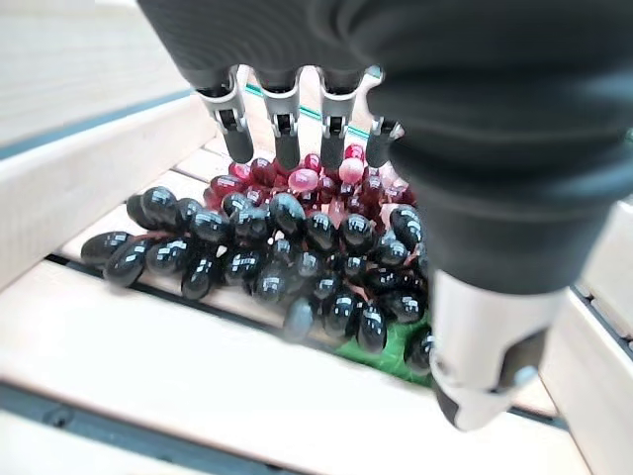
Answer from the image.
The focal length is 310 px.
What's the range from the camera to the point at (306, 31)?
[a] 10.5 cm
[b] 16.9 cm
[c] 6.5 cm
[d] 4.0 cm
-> c
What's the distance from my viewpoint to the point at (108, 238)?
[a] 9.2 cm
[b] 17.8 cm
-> b
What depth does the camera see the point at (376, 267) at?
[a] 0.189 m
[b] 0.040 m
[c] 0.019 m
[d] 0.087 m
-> a
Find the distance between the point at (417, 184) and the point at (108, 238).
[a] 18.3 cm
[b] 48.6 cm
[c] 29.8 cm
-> a
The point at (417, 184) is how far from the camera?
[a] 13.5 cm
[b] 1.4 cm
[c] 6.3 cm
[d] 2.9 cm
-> c
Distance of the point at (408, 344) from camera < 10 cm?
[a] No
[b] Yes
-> a
